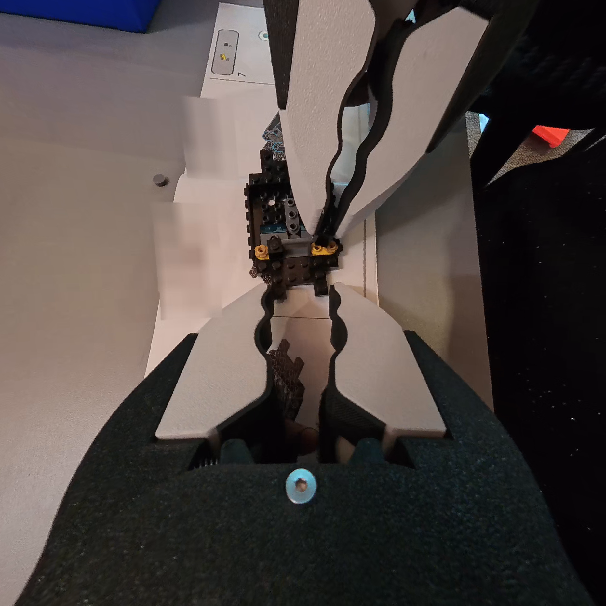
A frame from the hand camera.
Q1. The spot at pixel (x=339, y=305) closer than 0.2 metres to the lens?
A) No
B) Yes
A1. B

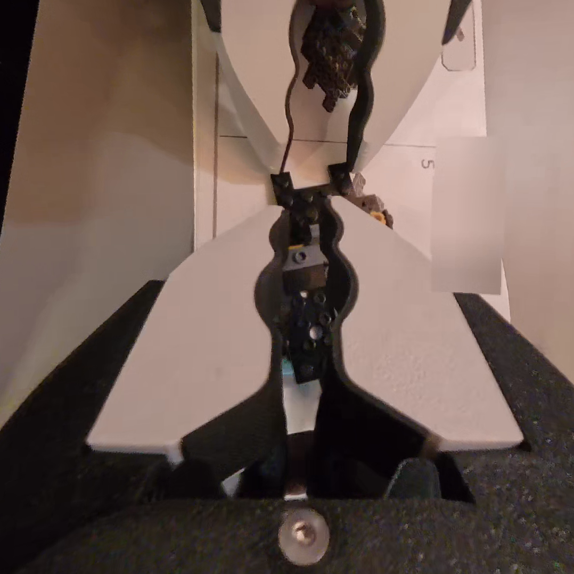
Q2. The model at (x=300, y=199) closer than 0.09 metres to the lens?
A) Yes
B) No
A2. B

